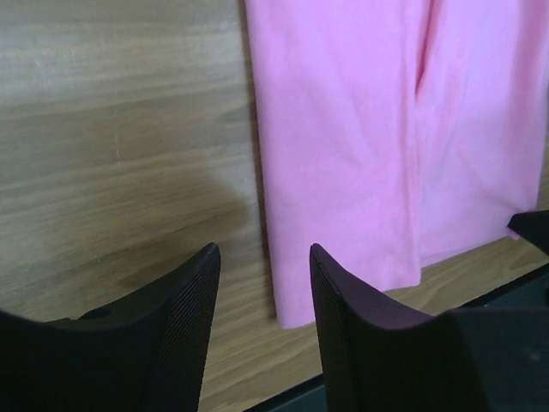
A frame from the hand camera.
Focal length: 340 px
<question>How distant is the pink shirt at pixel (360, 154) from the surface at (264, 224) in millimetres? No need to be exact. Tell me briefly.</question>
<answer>About 70 millimetres, straight-line.</answer>
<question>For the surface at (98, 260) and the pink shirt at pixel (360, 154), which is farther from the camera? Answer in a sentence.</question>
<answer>The pink shirt at pixel (360, 154) is further away.</answer>
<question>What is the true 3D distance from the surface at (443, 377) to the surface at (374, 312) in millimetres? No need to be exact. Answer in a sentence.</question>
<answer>My estimate is 39 millimetres.</answer>
